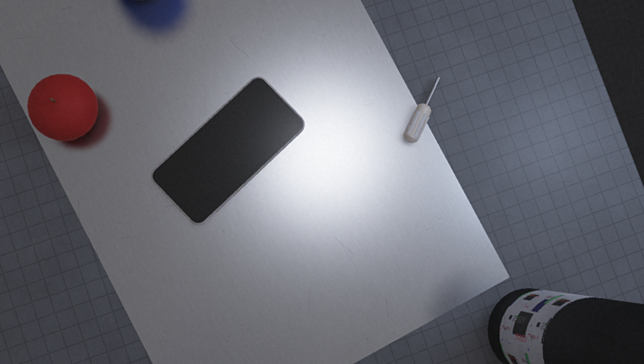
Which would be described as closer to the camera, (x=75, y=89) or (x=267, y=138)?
(x=75, y=89)

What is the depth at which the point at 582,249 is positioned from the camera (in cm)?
79.0

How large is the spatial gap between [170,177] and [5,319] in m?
0.214

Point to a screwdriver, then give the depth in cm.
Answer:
(419,117), 77.3 cm

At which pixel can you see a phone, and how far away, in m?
[228, 151], 0.763 m

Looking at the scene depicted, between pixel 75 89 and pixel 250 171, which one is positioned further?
pixel 250 171

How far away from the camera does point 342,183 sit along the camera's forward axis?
777 mm

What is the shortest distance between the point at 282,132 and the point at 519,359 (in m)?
0.320

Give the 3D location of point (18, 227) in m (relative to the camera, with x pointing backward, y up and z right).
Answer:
(-0.749, -0.045, -0.304)

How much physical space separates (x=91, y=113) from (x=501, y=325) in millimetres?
450

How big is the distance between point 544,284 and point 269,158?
12.42 inches

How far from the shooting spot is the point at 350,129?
78.3 centimetres

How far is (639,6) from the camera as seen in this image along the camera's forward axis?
161.4 centimetres

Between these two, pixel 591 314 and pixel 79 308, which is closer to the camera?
pixel 591 314

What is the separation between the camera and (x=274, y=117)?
770 millimetres

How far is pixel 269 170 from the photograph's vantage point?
772 mm

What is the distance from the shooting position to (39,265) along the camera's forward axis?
0.747 m

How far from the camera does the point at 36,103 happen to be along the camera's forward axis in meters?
0.706

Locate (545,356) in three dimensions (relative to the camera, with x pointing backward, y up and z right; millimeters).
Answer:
(-614, -143, 184)
